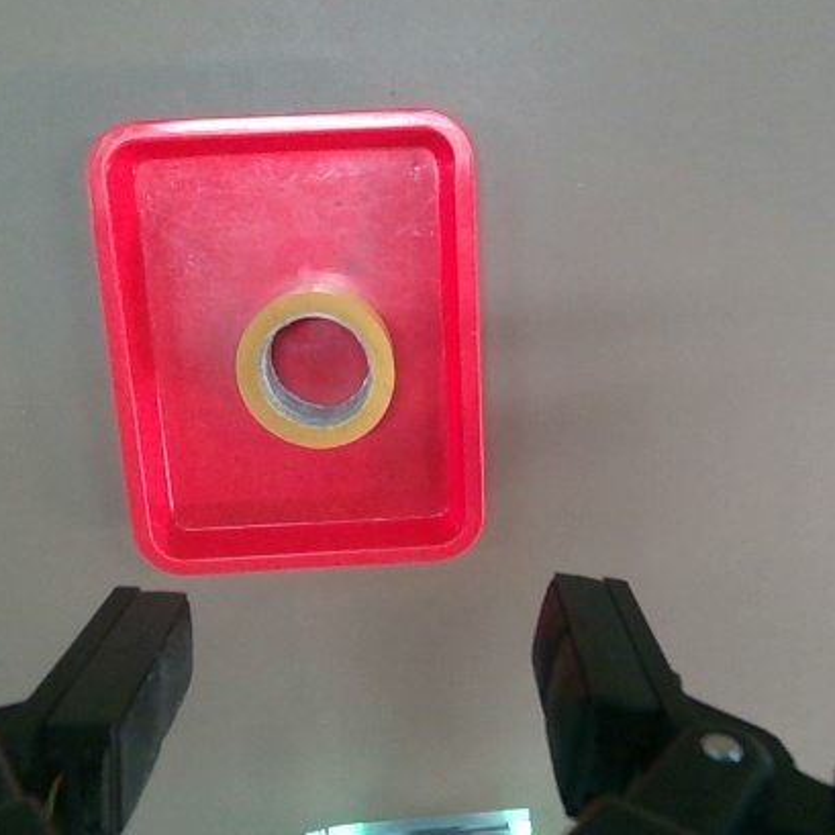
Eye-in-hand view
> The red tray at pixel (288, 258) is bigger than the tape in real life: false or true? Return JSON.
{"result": "true"}
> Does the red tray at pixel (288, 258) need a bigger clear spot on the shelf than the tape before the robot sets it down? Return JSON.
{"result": "yes"}
